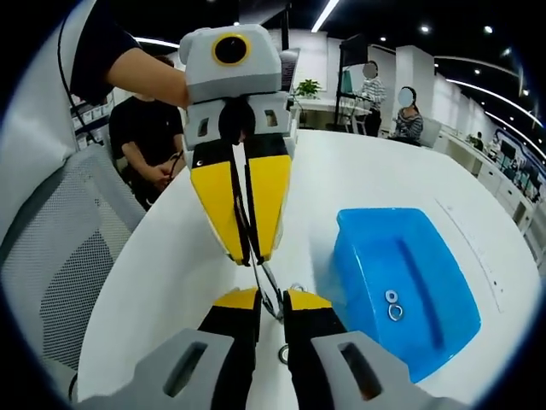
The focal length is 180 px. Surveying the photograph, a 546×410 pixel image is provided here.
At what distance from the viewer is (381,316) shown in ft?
0.406

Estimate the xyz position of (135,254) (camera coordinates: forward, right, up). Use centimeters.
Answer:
(18.0, -18.5, -6.2)

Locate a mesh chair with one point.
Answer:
[77,282]

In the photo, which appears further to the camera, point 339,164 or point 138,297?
point 339,164

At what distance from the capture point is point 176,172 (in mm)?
635

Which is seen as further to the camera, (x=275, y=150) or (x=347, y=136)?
(x=347, y=136)

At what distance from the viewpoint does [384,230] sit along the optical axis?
181 millimetres

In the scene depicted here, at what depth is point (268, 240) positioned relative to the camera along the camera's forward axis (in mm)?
68

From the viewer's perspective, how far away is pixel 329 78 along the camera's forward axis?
3254 mm

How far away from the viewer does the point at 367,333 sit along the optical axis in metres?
0.093

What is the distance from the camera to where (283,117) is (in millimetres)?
107

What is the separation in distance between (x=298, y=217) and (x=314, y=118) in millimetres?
2849

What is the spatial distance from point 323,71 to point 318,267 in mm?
4527

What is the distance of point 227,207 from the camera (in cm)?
7.2

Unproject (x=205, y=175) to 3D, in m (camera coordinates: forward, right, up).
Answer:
(0.080, -0.033, 0.015)

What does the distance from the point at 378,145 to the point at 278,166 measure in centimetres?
61.0

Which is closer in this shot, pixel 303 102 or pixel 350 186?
pixel 350 186

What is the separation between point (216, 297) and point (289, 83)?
784mm

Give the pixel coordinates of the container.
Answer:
(427,255)
